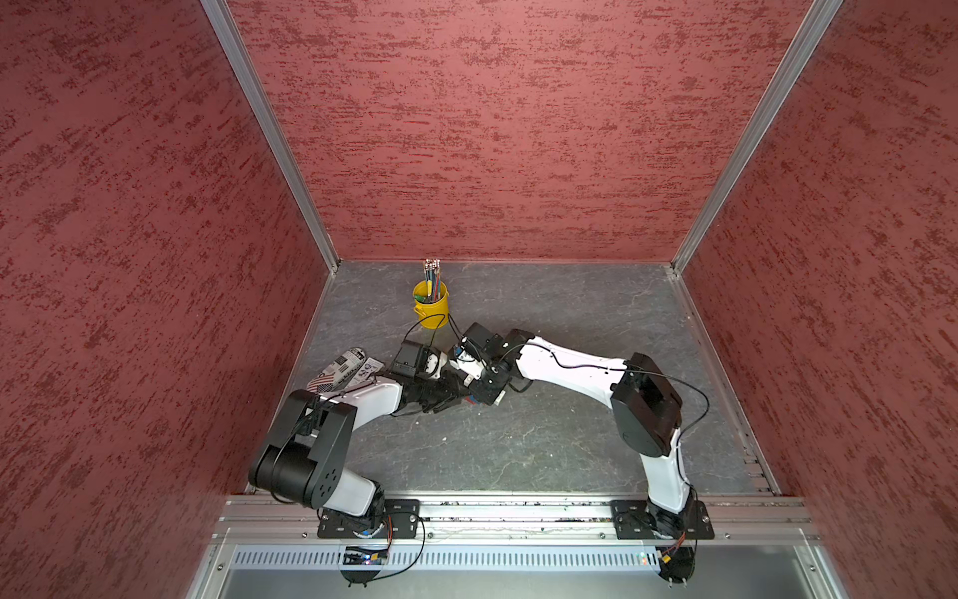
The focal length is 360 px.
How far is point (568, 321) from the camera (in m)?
1.089
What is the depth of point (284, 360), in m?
0.990
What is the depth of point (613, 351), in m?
1.029
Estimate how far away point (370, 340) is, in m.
1.041
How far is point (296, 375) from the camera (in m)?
1.023
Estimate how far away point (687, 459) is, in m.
0.840
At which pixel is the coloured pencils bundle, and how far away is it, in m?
(433, 274), 0.977 m
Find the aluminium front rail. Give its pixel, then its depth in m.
(449, 521), 0.768 m
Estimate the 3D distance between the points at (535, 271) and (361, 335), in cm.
58.5
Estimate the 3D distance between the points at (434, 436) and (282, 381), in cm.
46.1
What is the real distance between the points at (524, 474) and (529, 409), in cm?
15.1
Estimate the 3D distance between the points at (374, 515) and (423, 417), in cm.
25.8
